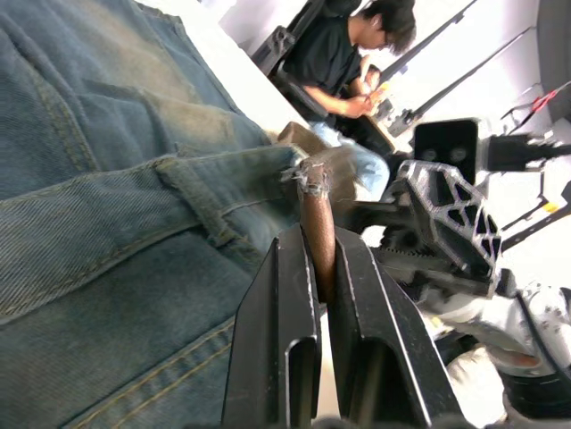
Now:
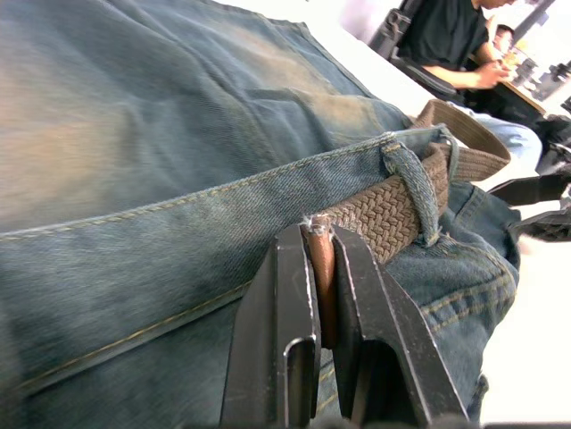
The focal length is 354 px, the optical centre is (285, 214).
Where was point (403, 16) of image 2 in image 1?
[289, 35]
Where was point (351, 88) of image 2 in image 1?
[216, 97]
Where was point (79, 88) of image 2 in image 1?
out of view
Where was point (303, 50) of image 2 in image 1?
[172, 47]
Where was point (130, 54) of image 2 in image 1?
out of view
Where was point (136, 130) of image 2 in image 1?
out of view
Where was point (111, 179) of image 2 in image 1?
out of view
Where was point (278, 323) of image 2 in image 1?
on the gripper
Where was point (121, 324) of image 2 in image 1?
out of view
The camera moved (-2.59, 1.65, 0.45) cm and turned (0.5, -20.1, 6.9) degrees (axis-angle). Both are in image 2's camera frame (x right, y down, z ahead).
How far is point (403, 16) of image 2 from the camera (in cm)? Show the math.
Match in image 1: (289, 35)
Lens distortion: small
Corrected for the turn = (289, 35) rotated by (-0.5, 20.1, -6.9) degrees = (395, 22)
Parallax in x = 395 − 403 = -8 px, too small to triangulate
Depth ≈ 90.9 cm
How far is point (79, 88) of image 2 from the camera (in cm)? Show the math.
Match in image 1: out of view, so can't triangulate
Depth ≈ 17.0 cm
